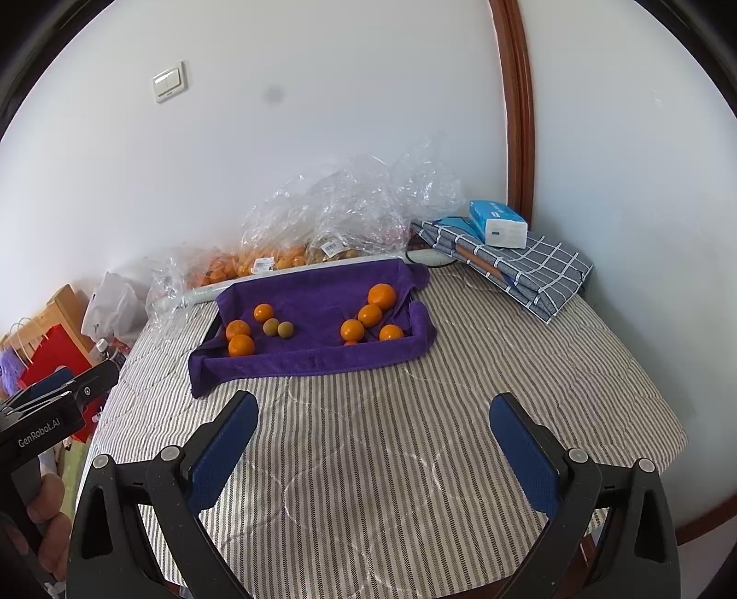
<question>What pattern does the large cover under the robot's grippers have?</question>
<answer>It has narrow dark and light stripes.</answer>
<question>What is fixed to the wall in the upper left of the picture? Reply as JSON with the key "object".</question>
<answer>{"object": "light switch"}</answer>
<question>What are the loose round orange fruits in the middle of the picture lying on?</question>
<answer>They are lying on a purple cloth.</answer>
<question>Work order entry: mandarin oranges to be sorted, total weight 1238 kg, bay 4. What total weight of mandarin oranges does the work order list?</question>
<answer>The work order lists a total weight of 1238 kg.</answer>
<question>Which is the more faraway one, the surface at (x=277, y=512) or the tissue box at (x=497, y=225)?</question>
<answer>The tissue box at (x=497, y=225).</answer>
